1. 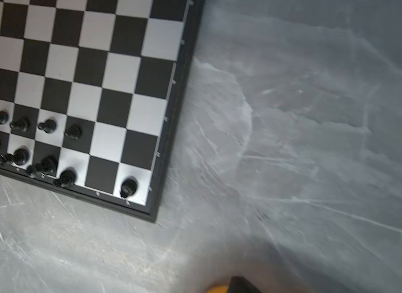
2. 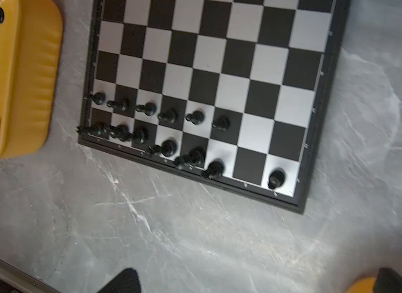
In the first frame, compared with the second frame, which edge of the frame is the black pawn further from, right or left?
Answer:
right
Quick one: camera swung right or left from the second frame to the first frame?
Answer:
right
